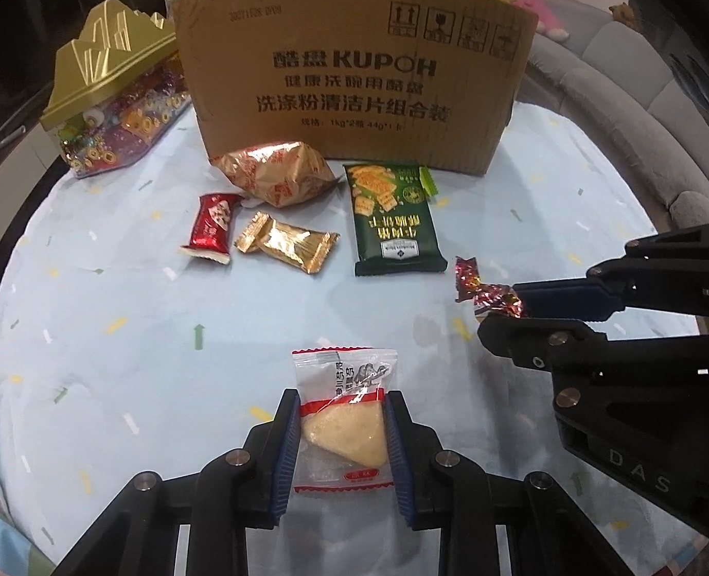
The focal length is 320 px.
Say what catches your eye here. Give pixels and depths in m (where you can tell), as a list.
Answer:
- cardboard box (356,72): 0.174 m
- clear packet (346,412)
- blue cloth (114,330): 0.154 m

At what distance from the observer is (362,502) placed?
0.383 ft

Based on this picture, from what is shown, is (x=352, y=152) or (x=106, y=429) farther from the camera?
(x=352, y=152)

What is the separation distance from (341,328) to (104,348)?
0.488 ft

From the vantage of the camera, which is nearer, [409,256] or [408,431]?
[408,431]

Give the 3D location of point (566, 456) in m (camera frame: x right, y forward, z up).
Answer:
(0.119, 0.126, -0.088)

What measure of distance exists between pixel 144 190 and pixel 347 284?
20.4cm

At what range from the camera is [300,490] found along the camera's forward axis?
0.348 ft

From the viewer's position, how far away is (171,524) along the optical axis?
0.054 metres

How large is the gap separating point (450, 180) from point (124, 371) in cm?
26.4

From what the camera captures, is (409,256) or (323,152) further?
(323,152)

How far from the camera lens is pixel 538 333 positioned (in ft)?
0.333

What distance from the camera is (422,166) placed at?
0.790 feet

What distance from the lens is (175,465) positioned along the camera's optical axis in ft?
0.388

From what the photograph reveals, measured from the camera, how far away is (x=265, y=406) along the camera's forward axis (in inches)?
5.47

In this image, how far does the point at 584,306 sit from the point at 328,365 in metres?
0.109

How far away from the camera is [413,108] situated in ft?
0.640

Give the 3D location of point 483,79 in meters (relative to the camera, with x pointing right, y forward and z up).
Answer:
(0.087, 0.166, 0.142)
